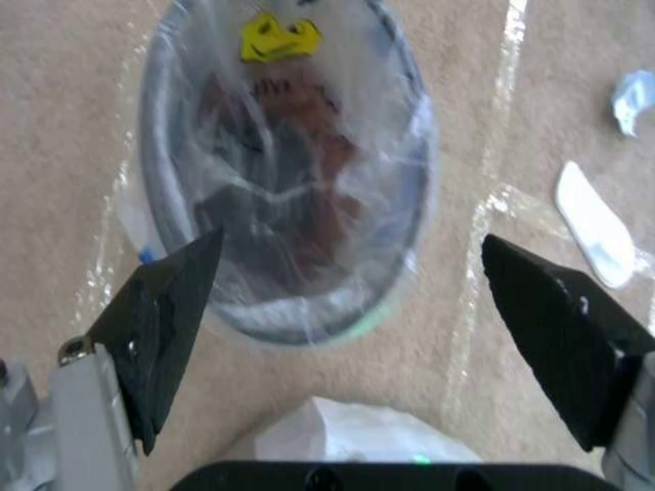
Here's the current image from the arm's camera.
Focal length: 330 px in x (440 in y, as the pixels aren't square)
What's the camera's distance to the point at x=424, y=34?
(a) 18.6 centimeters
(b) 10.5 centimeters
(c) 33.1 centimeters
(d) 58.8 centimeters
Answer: (d) 58.8 centimeters
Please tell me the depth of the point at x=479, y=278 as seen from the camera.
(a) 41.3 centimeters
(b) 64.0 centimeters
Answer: (b) 64.0 centimeters
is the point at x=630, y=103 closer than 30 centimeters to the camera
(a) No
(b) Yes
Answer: (a) No
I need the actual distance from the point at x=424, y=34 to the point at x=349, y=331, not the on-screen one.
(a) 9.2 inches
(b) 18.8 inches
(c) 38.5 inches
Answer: (b) 18.8 inches
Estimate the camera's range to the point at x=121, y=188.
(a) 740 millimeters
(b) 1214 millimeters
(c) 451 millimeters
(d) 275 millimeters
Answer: (c) 451 millimeters
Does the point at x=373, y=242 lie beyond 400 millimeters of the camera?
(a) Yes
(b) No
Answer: (b) No
